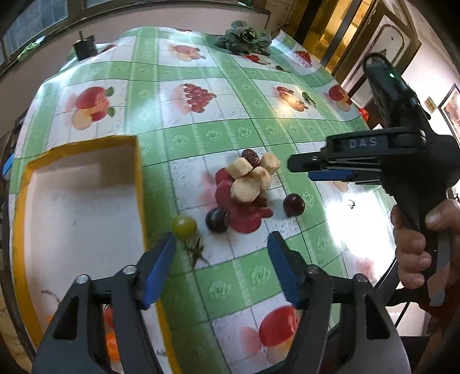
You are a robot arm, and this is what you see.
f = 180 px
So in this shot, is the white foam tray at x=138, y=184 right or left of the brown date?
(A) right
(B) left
(B)
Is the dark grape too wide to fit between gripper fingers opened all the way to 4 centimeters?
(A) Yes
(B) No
(B)
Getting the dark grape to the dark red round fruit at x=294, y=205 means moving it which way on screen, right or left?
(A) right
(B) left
(A)
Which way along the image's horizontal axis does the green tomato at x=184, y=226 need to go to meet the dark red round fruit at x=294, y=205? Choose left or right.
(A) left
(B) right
(B)
